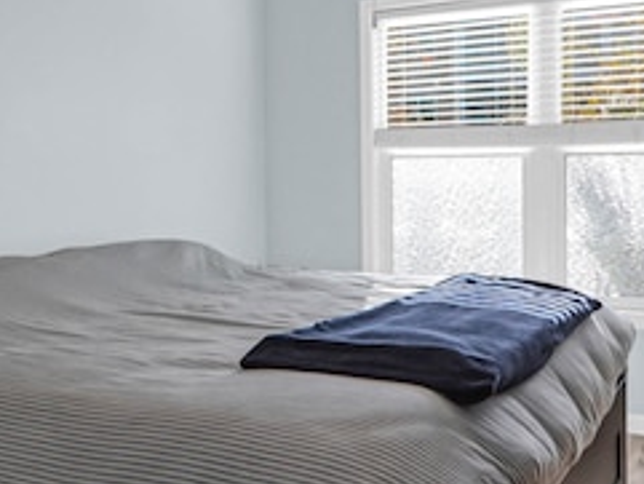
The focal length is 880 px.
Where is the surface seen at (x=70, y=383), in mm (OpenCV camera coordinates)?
(-495, 277, 1745)

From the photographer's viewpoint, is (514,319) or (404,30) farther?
(404,30)

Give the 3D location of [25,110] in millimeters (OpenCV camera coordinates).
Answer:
(-1113, -495, 3277)

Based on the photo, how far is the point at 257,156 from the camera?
467 centimetres

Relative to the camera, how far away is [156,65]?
3928mm

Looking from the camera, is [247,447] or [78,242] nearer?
[247,447]

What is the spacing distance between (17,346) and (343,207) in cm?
252

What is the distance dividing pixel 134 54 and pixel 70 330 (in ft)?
5.82

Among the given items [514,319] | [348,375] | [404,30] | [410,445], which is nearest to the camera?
[410,445]

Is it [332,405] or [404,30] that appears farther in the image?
[404,30]

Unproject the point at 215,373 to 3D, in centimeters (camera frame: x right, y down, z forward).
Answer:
(-22, 27, 185)

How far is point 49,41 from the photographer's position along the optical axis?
3373mm

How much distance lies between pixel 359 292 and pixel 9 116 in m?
1.45

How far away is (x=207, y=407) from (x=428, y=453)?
39cm

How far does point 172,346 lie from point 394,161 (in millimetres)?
2493

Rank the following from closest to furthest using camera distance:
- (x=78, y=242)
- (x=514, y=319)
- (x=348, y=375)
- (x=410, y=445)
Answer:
(x=410, y=445)
(x=348, y=375)
(x=514, y=319)
(x=78, y=242)

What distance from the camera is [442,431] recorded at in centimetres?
149

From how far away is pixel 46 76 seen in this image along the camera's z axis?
3368 millimetres

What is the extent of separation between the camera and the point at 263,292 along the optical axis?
3034mm

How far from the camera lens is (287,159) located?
465 cm

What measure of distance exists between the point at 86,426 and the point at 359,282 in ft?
5.52

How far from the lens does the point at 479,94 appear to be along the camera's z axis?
4.17 metres

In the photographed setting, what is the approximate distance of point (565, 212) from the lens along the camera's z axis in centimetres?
400
